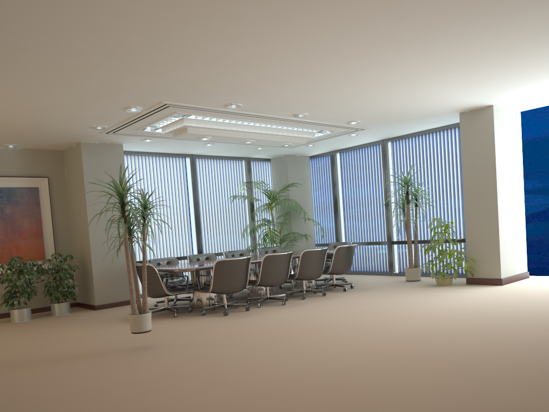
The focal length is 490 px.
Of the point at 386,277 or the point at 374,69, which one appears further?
the point at 386,277

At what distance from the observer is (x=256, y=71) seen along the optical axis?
5.77 metres

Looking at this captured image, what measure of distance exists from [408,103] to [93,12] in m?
5.21

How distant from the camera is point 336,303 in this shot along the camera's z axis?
24.9 feet

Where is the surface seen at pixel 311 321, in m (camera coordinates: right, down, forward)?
(0.48, 1.50, 6.25)

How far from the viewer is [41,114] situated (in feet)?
22.6

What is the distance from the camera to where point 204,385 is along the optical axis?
3869 mm

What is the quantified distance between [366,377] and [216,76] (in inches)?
149

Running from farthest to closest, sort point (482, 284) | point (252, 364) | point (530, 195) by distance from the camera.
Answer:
1. point (530, 195)
2. point (482, 284)
3. point (252, 364)

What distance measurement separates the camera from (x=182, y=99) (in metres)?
6.67

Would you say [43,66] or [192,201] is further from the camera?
[192,201]

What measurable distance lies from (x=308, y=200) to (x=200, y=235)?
10.1 ft

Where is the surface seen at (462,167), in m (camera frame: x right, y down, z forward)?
(3.33, -0.67, 8.80)

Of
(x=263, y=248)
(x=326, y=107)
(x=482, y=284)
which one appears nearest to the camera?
(x=326, y=107)

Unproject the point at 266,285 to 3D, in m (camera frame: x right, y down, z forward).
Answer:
(-0.13, 1.27, 7.75)

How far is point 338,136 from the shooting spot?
10.2 meters

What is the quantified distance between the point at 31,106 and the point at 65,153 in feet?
10.2

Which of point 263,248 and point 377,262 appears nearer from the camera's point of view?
point 263,248

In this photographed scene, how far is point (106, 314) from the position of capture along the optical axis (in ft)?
26.7

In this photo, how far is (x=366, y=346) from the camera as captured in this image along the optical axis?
189 inches

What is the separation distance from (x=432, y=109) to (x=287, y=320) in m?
4.46

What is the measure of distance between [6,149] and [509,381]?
8809 mm

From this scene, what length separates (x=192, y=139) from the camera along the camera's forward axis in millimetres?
8461
